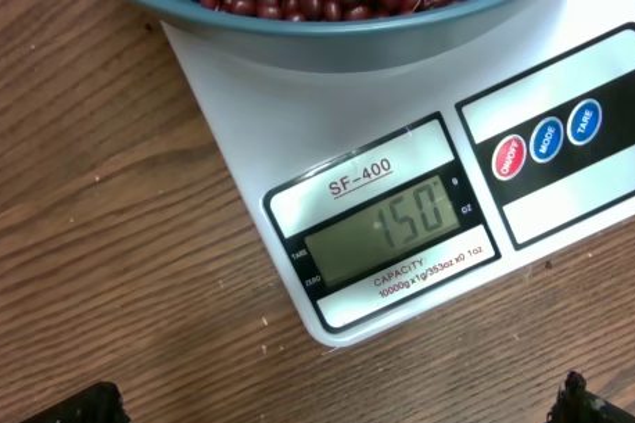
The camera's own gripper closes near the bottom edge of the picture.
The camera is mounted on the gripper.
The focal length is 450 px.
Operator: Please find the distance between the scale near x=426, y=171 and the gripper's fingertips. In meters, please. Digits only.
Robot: 0.091
